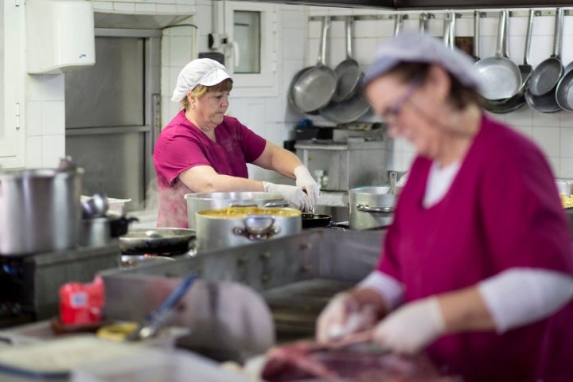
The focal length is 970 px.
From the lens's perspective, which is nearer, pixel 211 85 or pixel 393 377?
pixel 393 377

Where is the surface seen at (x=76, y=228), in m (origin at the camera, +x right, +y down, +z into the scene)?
(-0.58, 0.10, 2.70)

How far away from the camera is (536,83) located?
6.54 m

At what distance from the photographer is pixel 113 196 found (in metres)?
6.45

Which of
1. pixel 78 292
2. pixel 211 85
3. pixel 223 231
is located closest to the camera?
pixel 78 292

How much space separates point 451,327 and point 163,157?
9.03 feet

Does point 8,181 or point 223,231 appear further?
point 223,231

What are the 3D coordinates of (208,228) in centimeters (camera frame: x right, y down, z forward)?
(-26, 12, 326)

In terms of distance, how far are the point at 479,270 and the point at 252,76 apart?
202 inches

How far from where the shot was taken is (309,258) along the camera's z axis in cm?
315

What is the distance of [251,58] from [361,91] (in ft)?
2.85

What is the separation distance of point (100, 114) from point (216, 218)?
10.7ft

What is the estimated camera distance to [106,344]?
2104 millimetres

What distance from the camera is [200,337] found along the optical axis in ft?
7.57

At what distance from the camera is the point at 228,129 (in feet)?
15.7

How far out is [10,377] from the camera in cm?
202

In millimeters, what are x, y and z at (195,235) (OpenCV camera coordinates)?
(-337, 166, 3588)

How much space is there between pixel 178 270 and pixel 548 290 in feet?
3.57

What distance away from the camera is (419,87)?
2.01 m

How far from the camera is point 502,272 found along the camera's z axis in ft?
6.49

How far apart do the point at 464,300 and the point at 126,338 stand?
32.1 inches

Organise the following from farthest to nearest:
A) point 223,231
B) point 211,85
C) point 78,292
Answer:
point 211,85
point 223,231
point 78,292

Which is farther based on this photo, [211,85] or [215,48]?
[215,48]
